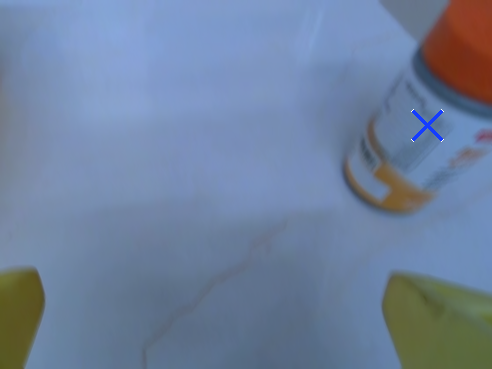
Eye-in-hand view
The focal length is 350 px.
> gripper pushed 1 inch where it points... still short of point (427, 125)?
yes
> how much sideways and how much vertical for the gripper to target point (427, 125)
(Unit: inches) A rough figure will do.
right: 4 inches / up: 1 inch
